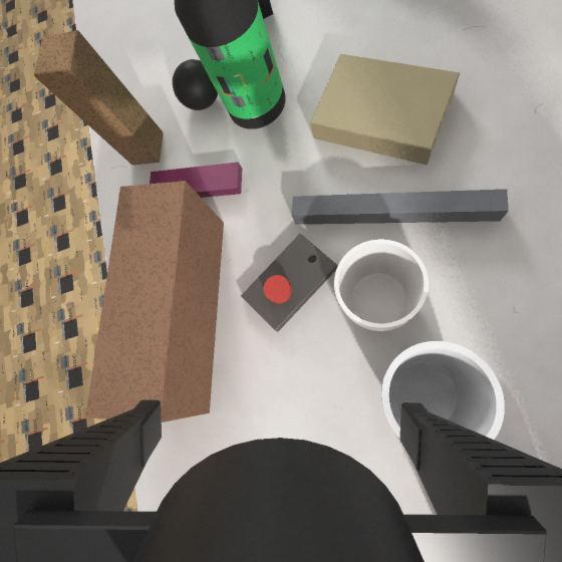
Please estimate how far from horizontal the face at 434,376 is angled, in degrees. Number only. 0
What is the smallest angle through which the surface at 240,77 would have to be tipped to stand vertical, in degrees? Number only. 0
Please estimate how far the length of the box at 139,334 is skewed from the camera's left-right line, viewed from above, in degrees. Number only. 88
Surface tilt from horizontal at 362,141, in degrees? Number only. 90
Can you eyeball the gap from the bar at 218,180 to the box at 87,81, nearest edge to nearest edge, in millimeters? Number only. 16
